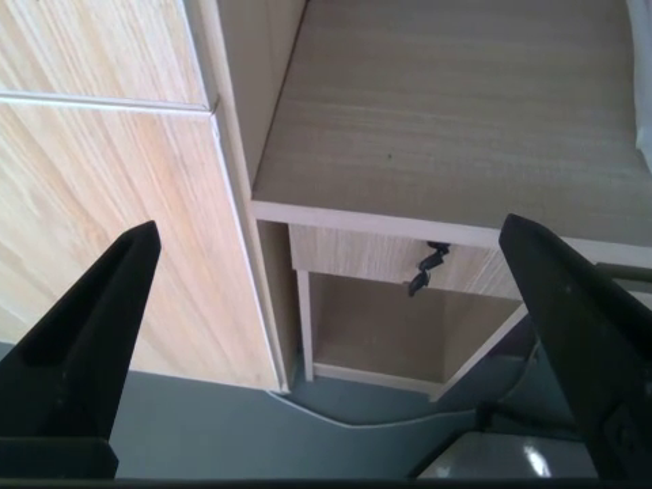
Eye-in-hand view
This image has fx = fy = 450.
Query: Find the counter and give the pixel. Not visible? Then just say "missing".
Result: (450,122)
